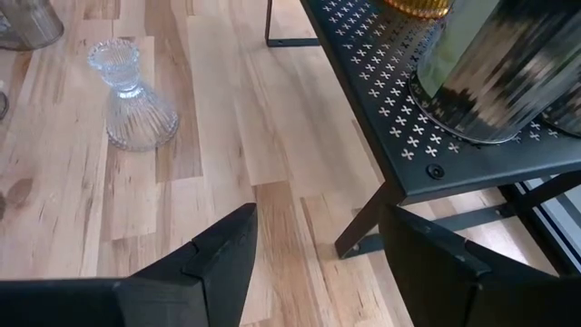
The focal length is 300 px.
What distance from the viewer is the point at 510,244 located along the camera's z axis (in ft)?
0.985

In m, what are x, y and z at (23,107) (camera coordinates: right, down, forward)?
(-0.285, -0.060, 0.305)

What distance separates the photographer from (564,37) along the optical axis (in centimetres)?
12.4

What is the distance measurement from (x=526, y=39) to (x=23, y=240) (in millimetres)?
362

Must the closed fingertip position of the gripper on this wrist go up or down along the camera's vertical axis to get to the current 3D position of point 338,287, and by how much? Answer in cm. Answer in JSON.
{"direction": "down", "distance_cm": 8.8}

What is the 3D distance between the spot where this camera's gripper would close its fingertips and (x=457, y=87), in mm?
111

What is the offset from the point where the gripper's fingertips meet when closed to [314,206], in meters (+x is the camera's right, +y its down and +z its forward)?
(0.010, 0.023, 0.183)

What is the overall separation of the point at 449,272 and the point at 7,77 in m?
0.455

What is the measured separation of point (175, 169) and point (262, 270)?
0.433ft

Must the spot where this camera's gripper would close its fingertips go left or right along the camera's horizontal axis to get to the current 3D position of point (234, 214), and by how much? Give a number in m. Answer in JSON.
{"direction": "left", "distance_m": 0.029}

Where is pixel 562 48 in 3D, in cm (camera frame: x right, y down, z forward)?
(11.8, -5.1, 12.7)

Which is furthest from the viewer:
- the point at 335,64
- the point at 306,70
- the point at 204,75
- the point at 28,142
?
the point at 306,70

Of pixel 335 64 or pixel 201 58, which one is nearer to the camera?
pixel 335 64

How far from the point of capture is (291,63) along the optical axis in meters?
0.410

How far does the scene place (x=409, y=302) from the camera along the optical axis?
84 mm

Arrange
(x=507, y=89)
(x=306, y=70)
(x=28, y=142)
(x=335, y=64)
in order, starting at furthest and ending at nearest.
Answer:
(x=306, y=70), (x=28, y=142), (x=335, y=64), (x=507, y=89)

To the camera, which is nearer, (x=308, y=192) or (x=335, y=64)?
(x=335, y=64)

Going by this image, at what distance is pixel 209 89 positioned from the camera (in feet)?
1.178

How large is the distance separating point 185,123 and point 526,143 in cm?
30.3

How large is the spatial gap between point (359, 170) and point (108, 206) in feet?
0.819

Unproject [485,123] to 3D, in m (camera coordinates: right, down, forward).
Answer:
(0.107, -0.023, 0.163)

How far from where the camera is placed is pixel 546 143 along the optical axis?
0.587ft

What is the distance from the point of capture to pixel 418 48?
8.80 inches

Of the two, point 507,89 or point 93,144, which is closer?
point 507,89

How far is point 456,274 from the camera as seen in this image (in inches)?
2.52

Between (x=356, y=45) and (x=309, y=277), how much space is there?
192mm

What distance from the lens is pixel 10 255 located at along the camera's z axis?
0.751 ft
